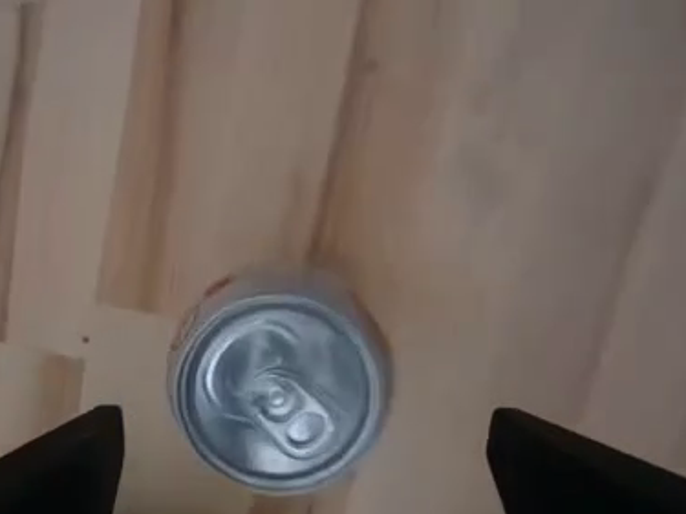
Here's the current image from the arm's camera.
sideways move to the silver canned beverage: 6 mm to the left
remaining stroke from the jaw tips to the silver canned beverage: 45 mm
